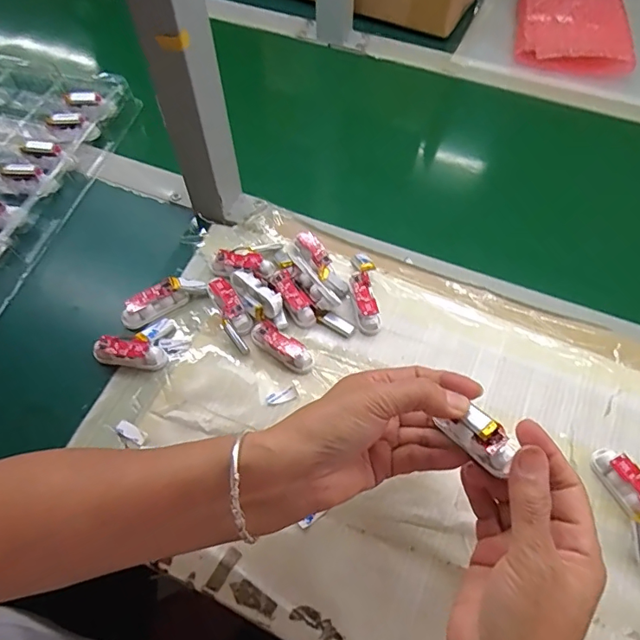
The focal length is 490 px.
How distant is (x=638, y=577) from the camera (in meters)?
0.341

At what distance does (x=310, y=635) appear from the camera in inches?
12.69

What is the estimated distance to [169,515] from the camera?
27.9cm

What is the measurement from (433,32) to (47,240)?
0.565 metres

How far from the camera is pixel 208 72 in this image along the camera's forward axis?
398 millimetres

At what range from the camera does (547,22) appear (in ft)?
2.123

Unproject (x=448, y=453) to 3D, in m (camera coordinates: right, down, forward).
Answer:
(0.081, 0.085, 0.311)

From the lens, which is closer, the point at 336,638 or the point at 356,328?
the point at 336,638

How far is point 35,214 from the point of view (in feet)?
1.641

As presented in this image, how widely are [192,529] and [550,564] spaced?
19.2 cm

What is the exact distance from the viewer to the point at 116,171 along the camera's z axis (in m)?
0.546

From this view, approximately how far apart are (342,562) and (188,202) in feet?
1.256

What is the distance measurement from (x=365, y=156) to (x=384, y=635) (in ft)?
2.495

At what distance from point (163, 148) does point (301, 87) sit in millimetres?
278

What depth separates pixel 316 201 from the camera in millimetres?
937

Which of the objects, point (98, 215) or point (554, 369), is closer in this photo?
point (554, 369)

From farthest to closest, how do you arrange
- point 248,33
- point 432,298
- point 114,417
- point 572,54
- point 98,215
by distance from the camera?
point 248,33 > point 572,54 > point 98,215 > point 432,298 > point 114,417

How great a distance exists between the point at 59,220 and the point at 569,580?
0.525 metres

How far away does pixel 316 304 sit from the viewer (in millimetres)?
440

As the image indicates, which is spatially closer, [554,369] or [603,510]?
[603,510]

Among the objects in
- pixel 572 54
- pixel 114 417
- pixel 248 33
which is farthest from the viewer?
pixel 248 33

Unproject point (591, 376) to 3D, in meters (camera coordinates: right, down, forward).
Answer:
(0.230, 0.048, 0.417)

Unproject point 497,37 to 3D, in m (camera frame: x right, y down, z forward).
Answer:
(0.255, -0.406, 0.706)
